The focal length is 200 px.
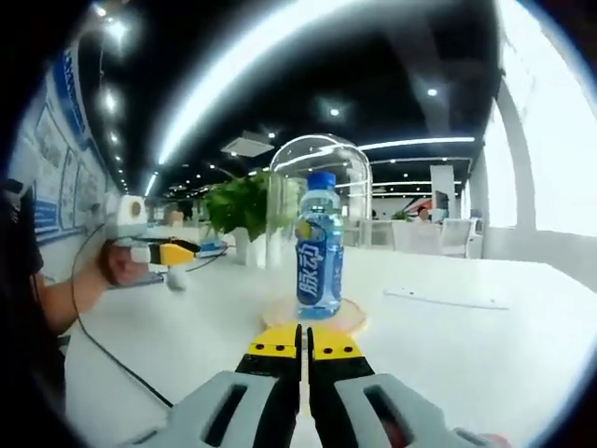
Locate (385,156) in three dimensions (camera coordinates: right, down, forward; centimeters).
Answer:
(196.5, -183.9, 438.7)

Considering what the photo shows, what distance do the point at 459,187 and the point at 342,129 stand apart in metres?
4.042

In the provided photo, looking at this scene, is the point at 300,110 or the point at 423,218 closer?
the point at 300,110

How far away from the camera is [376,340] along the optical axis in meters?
0.221

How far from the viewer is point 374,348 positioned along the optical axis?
0.667 feet

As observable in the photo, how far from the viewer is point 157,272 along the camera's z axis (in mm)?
424

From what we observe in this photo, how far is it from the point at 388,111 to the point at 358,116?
0.539m

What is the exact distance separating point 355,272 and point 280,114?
3243mm

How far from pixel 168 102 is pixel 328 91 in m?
2.551

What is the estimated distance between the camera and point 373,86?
2.136m

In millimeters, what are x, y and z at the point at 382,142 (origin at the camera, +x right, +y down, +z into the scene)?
(1580, -1823, 3585)

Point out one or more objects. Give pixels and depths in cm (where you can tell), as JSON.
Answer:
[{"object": "black cable", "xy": [113, 357]}, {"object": "blue Mizone bottle", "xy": [318, 247], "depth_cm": 25.0}]

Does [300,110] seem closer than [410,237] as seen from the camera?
No

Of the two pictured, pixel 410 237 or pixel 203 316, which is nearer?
pixel 203 316

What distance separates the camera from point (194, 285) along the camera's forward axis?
15.82 inches

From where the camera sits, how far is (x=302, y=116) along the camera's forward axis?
3.023m

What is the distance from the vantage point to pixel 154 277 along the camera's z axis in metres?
0.383

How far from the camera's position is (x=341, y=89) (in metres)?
2.293
